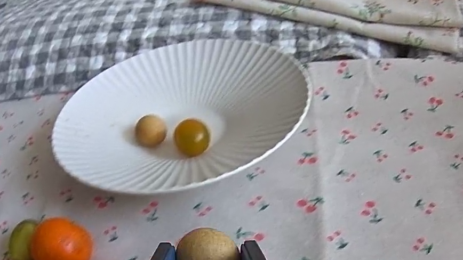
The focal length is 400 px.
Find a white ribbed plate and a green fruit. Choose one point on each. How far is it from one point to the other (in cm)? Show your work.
White ribbed plate: pixel (249, 91), depth: about 35.3 cm
Green fruit: pixel (21, 238), depth: about 25.6 cm
Offset in the image plane: about 20.4 cm
Depth offset = 35.3 - 25.6 = 9.7 cm
Straight-line distance = sqrt(offset in the image plane^2 + depth offset^2) = sqrt(20.4^2 + 9.7^2) = 22.6 cm
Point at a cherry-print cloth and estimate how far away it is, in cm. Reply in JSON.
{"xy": [423, 173], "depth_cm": 26.0}
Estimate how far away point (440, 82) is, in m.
0.316
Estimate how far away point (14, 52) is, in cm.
47.5
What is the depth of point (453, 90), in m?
0.308
